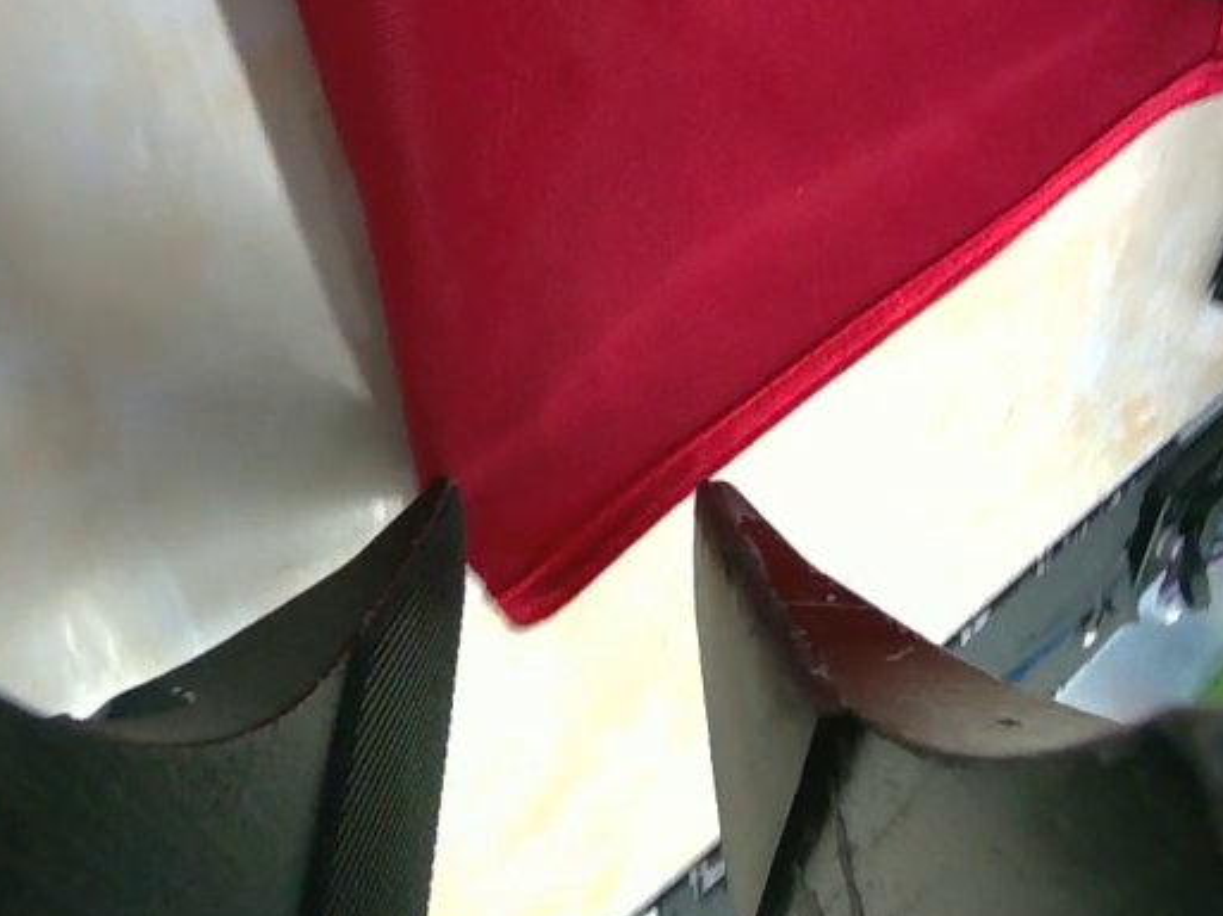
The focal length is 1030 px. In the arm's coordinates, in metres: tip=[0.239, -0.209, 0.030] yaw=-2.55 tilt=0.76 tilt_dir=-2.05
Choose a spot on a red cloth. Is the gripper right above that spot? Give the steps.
Red cloth: pixel (742, 46)
Where the gripper would land: (519, 462)
Offset right in the image ≈ 0.042 m
Offset up in the image ≈ 0.057 m
Image right, in the arm's axes = (cos(yaw), sin(yaw)) = (cos(-2.55), sin(-2.55)) = (-0.830, -0.558)
Image up, in the arm's axes = (-sin(yaw), cos(yaw)) = (0.558, -0.830)
Move = offset right × image right + offset up × image up = 0.042 × (-0.830, -0.558) + 0.057 × (0.558, -0.830) = (-0.003, -0.071) m
Target = tip + move = (0.239, -0.209) + (-0.003, -0.071) = (0.236, -0.280) m
Distance to move = √((-0.003)² + (-0.071)²) = 0.071 m
Lined up (within 0.02 m)? 0.071 ≥ 0.02, so no
